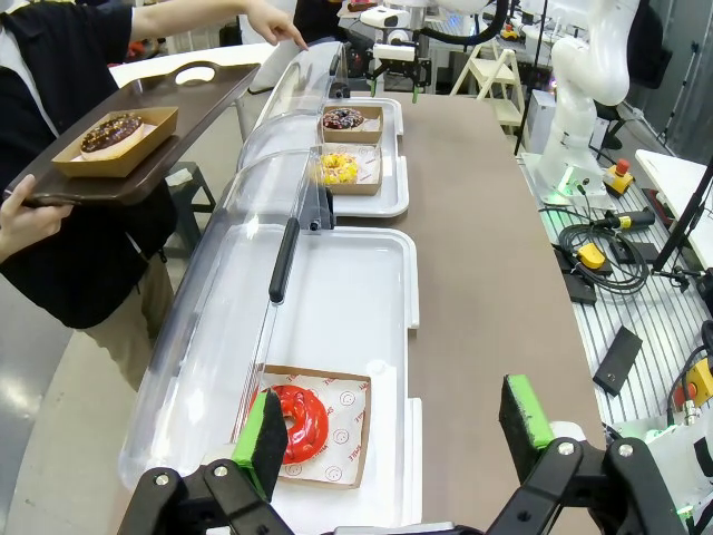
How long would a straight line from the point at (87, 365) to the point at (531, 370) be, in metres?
About 1.715 m.

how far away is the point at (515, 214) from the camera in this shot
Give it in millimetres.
Its depth is about 692 mm.

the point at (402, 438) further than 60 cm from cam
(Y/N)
N

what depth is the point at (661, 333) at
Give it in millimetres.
677 mm.

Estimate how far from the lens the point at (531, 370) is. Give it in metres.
Somewhere near 0.485 m.

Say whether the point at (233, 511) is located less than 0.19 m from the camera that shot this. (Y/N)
Y

